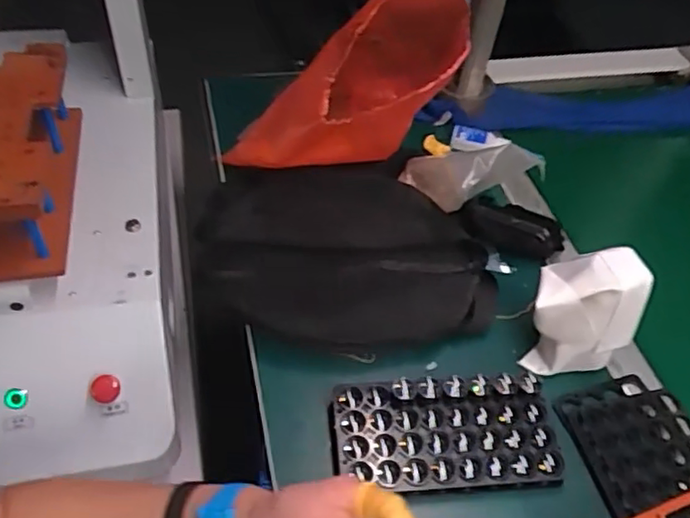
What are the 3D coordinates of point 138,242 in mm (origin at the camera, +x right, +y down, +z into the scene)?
(-235, -18, 718)

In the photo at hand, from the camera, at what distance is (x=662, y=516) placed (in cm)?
45.7

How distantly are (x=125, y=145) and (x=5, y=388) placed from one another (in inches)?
14.39

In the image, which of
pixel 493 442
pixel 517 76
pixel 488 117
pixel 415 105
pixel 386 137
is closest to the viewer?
pixel 493 442

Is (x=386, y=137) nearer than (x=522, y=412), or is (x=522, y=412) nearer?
(x=522, y=412)

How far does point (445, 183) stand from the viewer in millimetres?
734

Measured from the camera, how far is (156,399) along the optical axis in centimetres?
66.1

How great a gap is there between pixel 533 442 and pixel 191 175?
0.906 m

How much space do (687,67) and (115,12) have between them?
2.862 ft

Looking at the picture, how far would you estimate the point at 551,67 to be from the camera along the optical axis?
99.4cm

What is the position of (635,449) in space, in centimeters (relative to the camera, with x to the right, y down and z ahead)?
(26.0, 17.0, 56.3)

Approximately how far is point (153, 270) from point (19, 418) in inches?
7.87

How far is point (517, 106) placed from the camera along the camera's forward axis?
2.954 feet

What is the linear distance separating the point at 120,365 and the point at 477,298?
0.376 meters

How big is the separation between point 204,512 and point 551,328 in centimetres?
35.5

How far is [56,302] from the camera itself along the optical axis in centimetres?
64.7

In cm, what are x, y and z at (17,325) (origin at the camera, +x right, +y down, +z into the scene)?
(-33.1, 6.8, 63.7)

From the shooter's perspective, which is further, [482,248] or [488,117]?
[488,117]

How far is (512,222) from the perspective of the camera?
0.727m

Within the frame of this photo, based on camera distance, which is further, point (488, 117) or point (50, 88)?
point (488, 117)

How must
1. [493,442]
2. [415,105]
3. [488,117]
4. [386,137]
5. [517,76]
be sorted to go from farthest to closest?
[517,76] > [488,117] > [386,137] > [415,105] > [493,442]

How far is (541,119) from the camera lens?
896mm

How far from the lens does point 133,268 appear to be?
685 mm
